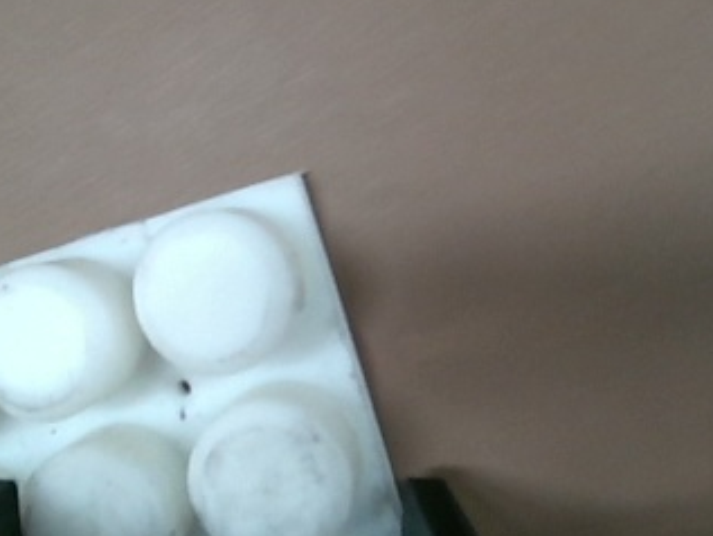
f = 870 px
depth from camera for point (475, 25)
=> 15.7 cm
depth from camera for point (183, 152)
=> 16.5 cm
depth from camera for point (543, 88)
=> 15.7 cm
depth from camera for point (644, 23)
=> 15.4 cm
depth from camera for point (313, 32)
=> 16.1 cm
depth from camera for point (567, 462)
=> 16.2 cm
